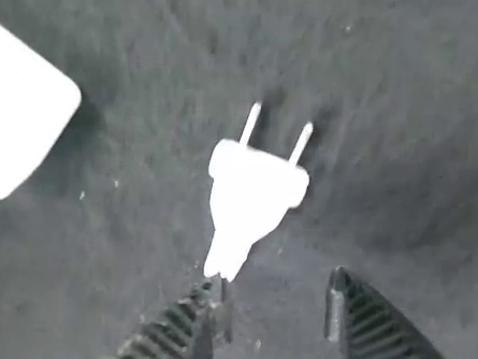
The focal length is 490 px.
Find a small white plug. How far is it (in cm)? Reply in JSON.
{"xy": [258, 185], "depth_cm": 12.3}
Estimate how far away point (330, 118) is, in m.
0.118
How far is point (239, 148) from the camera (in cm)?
12.2
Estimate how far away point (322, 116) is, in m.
0.118
